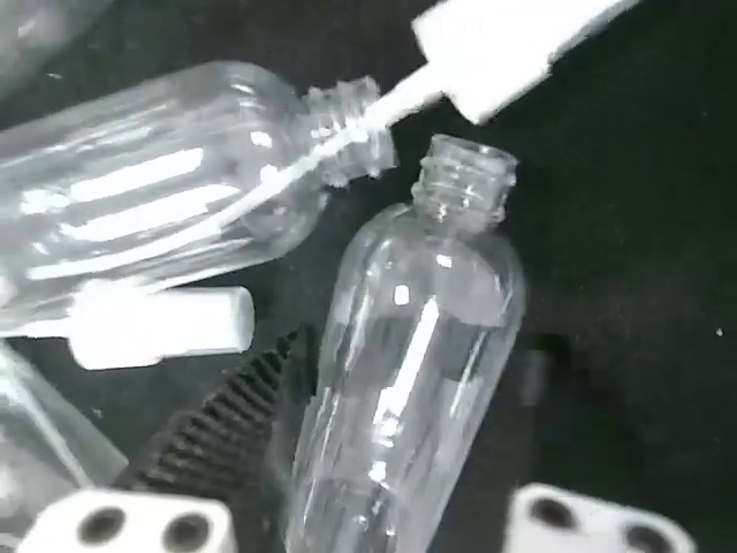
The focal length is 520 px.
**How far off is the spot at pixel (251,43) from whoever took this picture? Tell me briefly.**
About 0.123 meters from the camera.

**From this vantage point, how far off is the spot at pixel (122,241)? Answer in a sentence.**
The camera is 0.128 meters from the spot at pixel (122,241).

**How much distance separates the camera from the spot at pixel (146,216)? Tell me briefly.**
Maybe 0.124 meters.

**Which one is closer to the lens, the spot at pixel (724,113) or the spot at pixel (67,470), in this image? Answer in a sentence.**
I'd say the spot at pixel (724,113).

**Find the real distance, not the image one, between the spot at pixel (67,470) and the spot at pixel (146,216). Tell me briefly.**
Around 0.108 meters.

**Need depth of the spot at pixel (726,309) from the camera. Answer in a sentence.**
That's 0.134 meters.

